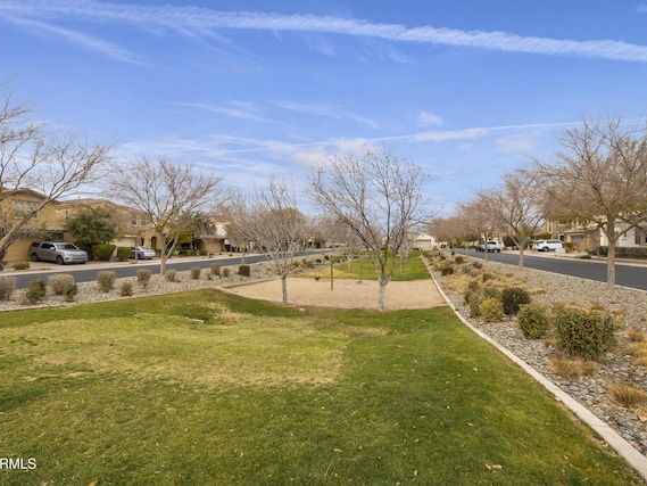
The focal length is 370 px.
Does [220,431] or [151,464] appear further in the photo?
[220,431]

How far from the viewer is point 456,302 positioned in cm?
1421

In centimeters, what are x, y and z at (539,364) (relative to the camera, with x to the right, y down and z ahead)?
(366, 207, 639)

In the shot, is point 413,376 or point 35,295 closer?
point 413,376

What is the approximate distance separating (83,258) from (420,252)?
52515 millimetres

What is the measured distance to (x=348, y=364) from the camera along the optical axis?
20.5 ft

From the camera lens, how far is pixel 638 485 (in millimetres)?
3027

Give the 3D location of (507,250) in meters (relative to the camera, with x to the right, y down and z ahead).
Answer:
(31.81, 1.42, 65.14)

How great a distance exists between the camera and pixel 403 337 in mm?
8760

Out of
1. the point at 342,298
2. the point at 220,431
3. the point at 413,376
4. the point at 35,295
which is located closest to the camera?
the point at 220,431

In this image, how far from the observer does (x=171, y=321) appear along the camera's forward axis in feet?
33.4

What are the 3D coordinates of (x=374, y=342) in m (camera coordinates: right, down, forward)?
(1.13, 2.21, 8.34)

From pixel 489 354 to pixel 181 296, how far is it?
36.3 feet

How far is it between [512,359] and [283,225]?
1028 centimetres

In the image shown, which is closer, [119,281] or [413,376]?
[413,376]

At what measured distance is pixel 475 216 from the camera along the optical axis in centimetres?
3354

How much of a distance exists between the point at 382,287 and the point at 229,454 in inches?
404

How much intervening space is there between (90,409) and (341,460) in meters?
2.86

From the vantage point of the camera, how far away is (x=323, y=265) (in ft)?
117

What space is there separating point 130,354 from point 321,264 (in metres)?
29.8

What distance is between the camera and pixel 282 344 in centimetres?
773

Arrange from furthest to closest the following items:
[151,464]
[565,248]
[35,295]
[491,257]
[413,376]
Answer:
[565,248] > [491,257] > [35,295] > [413,376] > [151,464]

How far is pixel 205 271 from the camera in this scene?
25.1 m
